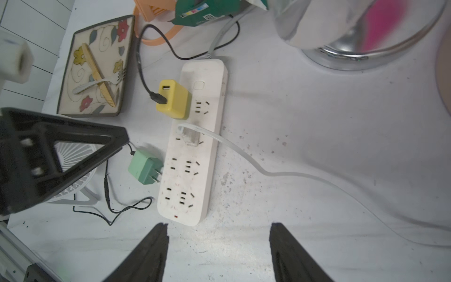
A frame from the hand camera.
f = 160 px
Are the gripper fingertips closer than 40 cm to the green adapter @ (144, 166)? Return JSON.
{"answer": true}

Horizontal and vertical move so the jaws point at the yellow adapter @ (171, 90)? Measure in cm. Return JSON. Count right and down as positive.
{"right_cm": -6.5, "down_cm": -5.1}

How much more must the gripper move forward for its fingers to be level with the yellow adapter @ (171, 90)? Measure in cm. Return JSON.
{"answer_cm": 14.4}

